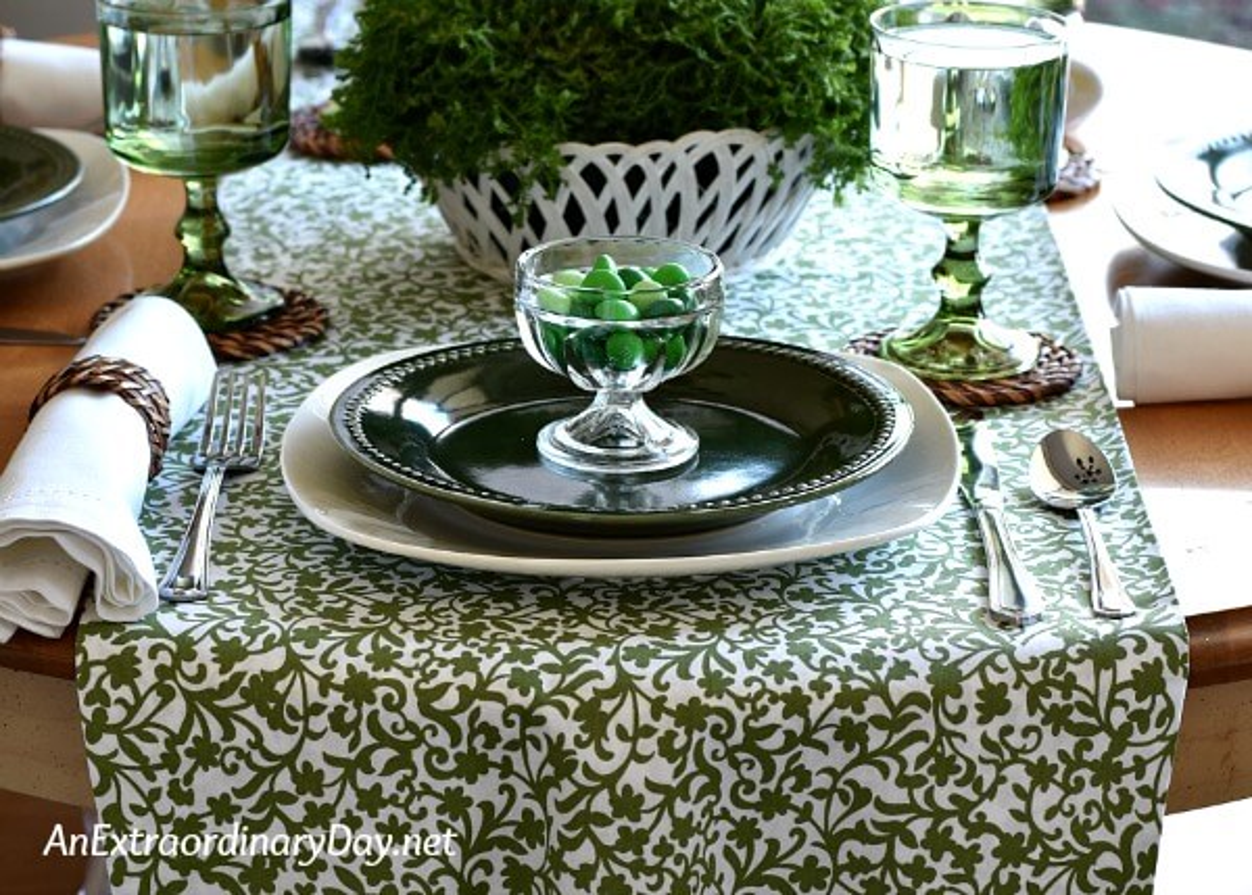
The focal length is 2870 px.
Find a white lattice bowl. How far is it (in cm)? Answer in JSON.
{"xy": [643, 197], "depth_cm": 137.3}
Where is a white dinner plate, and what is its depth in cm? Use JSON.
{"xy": [608, 558], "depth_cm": 109.1}
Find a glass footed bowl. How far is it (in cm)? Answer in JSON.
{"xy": [618, 343], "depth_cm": 114.4}
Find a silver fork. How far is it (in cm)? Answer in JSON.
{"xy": [215, 462], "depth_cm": 120.8}
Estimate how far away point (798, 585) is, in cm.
111.1
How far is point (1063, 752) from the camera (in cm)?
106.4
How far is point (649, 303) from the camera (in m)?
1.14
